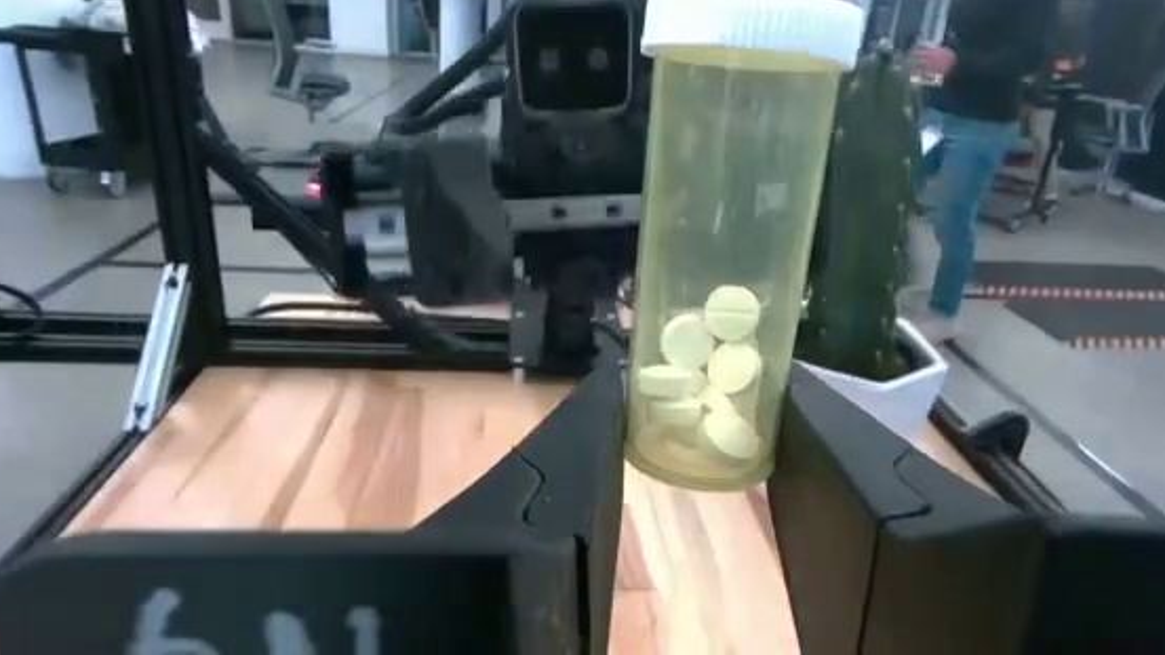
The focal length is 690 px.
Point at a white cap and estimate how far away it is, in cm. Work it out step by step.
Location: (717, 15)
Endpoints: (644, 18), (863, 29)
Apparent size = √((863 − 644)² + (29 − 18)²) = 219 px
Real size ≈ 2.7 cm
Distance from the camera = focal length × real size / apparent size = 690 × 2.7 / 219 = 8.5 cm
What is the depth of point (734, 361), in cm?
8.8
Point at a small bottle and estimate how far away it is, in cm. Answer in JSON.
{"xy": [748, 45], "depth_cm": 7.9}
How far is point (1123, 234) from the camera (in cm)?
485.6
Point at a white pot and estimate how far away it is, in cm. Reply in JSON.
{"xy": [894, 401], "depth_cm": 49.1}
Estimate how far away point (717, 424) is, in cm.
8.9
